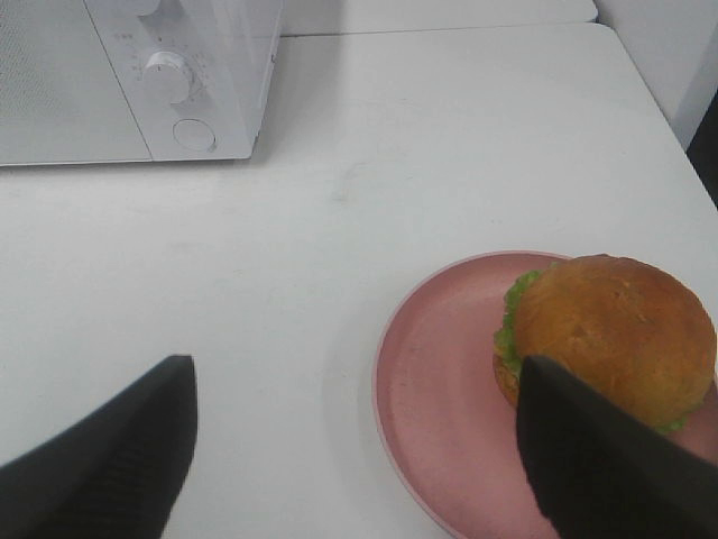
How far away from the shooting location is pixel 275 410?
377 mm

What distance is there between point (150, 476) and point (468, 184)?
17.58 inches

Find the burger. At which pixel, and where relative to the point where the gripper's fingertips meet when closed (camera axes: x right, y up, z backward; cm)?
(614, 332), offset (13.0, -1.2, -16.8)

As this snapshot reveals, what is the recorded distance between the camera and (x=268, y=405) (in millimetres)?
380

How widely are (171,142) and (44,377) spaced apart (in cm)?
22.2

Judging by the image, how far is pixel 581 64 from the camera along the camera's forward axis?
24.63 inches

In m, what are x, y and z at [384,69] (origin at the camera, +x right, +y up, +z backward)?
(0.028, 0.202, -0.635)

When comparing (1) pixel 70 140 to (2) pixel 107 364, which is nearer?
(2) pixel 107 364

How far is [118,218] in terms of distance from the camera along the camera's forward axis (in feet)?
1.648

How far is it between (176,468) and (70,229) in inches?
17.73

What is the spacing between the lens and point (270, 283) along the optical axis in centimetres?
44.6

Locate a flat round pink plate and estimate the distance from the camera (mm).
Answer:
(438,382), 382 mm

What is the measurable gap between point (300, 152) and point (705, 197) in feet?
1.198

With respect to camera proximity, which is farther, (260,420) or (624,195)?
(624,195)

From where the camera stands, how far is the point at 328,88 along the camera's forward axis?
0.617m

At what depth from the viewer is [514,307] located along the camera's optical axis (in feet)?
1.139

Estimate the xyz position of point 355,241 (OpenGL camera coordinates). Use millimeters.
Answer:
(-4, 5, -471)

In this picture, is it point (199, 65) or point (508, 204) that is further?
point (508, 204)

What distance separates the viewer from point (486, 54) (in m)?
0.646
